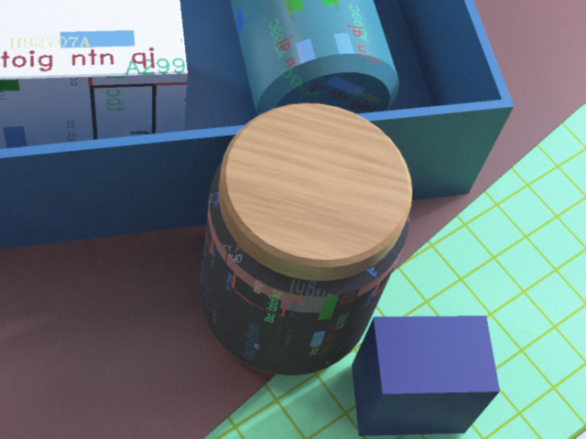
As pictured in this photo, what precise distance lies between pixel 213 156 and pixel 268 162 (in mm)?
60

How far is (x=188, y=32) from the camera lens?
0.544 metres

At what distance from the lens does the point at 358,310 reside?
1.332 ft

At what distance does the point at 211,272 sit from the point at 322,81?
0.357 feet

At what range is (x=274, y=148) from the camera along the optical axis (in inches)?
15.23

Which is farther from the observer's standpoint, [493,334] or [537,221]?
[537,221]

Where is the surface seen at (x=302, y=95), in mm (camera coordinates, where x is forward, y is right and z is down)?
(469, 4, -58)

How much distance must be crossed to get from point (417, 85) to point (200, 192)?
0.151 m

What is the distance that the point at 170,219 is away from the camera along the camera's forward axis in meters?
0.476

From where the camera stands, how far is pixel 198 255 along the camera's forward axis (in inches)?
18.87

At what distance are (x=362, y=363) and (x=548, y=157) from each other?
174mm

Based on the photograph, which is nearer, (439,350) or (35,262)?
(439,350)

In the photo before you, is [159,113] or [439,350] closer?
[439,350]

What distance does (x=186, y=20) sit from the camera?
0.548 m

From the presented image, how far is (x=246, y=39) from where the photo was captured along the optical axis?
491 millimetres

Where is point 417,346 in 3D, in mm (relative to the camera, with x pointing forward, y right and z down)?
(414, 51, 52)

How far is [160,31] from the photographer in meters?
0.445

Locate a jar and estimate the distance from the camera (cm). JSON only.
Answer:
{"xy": [302, 237], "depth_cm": 36.9}
